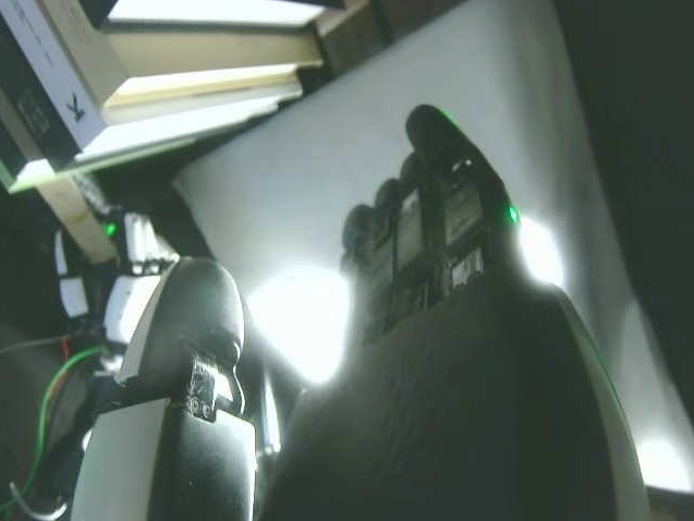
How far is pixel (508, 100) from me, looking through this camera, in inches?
12.0
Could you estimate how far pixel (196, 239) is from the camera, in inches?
23.6
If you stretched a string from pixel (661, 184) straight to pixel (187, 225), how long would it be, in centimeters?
63.7
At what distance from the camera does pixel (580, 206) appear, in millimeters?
360
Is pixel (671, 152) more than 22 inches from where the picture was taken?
nope
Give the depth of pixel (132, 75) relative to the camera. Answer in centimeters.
17.3
